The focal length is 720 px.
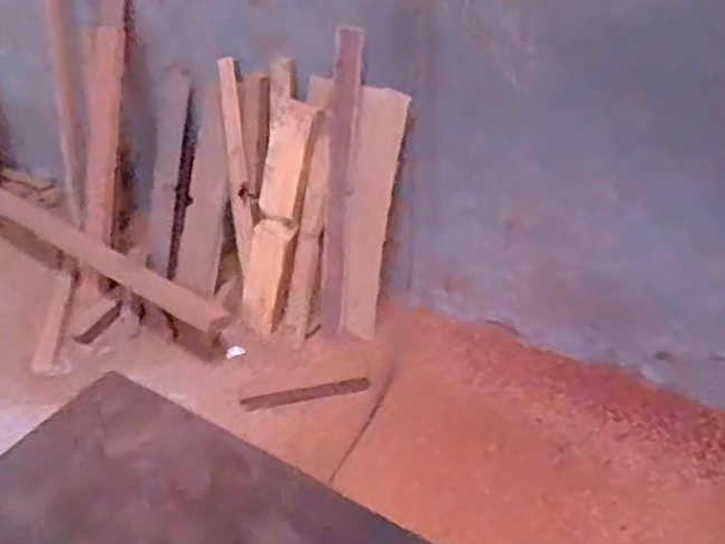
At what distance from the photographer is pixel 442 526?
5.200 feet

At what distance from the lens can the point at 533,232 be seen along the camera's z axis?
170.4cm

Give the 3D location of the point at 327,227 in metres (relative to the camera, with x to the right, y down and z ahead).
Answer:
(-0.087, -0.111, 1.786)

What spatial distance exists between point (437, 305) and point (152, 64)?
3.357 ft

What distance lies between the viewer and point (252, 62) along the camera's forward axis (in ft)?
6.291

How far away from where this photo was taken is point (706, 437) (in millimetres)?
1604

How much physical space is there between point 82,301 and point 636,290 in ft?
4.664

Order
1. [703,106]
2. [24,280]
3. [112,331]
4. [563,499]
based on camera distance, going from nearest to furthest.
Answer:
[703,106]
[563,499]
[112,331]
[24,280]

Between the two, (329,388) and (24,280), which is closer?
(329,388)

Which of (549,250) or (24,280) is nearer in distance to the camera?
(549,250)

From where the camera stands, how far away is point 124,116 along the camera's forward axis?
2008 mm

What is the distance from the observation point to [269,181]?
1.761 m

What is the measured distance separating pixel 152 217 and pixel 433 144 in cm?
85.6

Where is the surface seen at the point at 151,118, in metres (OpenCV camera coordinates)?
(-0.598, -0.434, 2.029)

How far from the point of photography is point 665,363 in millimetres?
1626

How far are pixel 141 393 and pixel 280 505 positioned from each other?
0.684ft

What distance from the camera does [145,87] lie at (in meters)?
1.992

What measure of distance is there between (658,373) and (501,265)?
1.452 ft

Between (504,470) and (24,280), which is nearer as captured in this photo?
(504,470)

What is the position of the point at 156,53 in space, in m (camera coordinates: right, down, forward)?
(-0.561, -0.596, 1.955)

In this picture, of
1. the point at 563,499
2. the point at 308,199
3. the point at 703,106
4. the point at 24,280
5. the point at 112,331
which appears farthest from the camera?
the point at 24,280

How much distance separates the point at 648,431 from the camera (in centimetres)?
162.9

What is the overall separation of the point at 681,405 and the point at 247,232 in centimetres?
113.8
